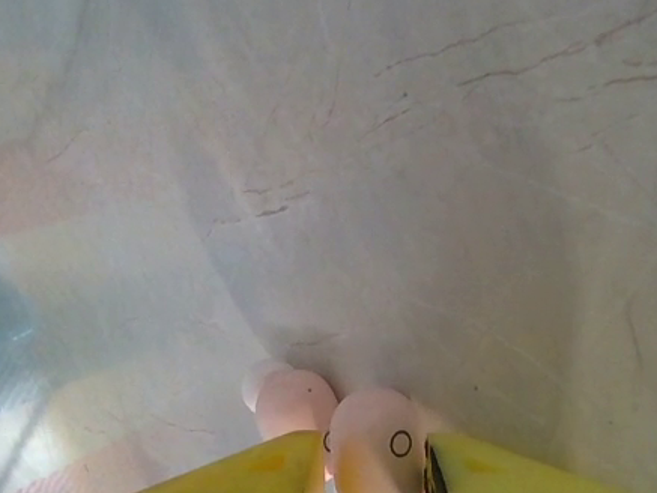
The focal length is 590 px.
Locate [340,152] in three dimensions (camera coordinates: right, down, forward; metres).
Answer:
(0.002, -0.015, 0.095)

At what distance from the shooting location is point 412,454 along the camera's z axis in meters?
0.092

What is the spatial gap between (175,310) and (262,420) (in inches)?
2.20

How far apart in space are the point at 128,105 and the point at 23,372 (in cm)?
23.6

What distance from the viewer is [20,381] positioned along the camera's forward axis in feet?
1.118

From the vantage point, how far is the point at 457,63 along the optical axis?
75mm

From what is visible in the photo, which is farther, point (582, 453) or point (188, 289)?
point (188, 289)

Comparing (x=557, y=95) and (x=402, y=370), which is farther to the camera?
(x=402, y=370)

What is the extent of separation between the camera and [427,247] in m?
0.088

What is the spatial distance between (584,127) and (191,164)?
0.089 meters

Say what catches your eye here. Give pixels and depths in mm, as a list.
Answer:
- table (523, 148): 71 mm
- pink earbud (379, 466): 91 mm

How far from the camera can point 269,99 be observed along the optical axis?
10.5 cm

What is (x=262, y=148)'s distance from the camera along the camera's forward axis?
11.0 centimetres

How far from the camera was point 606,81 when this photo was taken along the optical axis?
2.42 inches

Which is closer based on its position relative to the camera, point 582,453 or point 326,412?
point 582,453

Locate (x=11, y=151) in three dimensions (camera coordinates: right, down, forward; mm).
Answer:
(-119, -36, 228)

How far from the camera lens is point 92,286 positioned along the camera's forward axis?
20.4 centimetres

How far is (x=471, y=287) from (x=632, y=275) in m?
0.023
